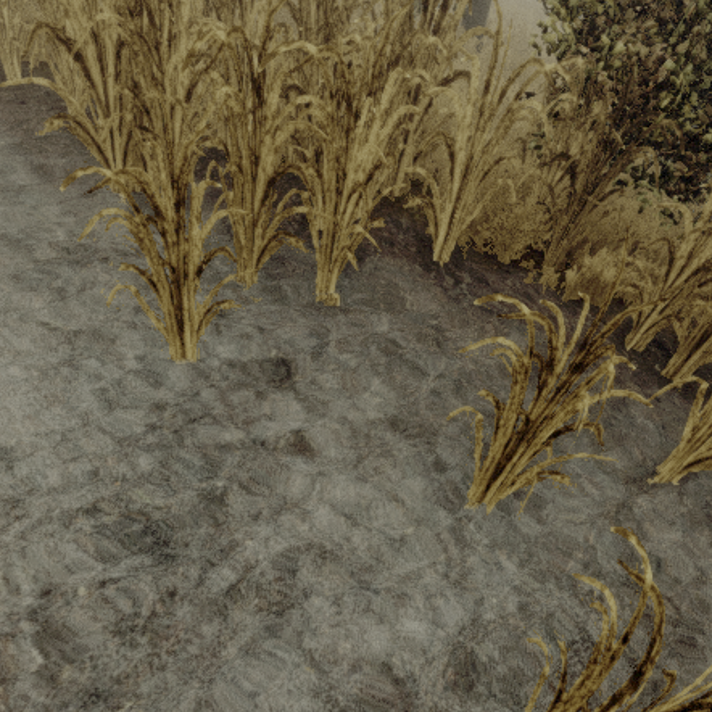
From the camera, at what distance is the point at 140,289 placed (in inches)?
129

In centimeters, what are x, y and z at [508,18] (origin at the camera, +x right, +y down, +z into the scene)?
(378, -821, 1273)

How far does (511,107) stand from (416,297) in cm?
139

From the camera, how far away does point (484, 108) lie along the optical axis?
134 inches

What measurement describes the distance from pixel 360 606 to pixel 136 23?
3.26 meters

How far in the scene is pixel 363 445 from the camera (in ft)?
8.71

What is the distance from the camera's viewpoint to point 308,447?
2.60 metres

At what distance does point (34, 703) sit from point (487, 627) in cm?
160

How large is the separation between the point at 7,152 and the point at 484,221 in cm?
368

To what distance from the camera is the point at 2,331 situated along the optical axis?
9.29ft

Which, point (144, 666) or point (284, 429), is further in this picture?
point (284, 429)

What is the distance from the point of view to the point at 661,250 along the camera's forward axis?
4.60 metres

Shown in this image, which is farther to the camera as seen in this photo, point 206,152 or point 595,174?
point 206,152

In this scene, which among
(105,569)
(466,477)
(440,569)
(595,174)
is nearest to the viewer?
(105,569)

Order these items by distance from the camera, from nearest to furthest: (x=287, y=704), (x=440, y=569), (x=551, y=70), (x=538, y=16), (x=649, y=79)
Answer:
(x=287, y=704) → (x=440, y=569) → (x=551, y=70) → (x=649, y=79) → (x=538, y=16)

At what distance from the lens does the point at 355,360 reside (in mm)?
3136

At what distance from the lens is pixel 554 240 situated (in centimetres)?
419

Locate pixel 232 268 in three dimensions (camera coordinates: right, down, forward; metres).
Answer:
(-0.80, -0.58, 3.60)

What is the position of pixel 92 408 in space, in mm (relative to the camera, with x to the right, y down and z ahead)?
(-1226, 256, 2567)

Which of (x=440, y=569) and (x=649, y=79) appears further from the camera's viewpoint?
(x=649, y=79)

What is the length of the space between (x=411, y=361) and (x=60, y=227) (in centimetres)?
242

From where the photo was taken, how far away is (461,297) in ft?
12.7

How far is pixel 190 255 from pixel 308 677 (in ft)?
5.81
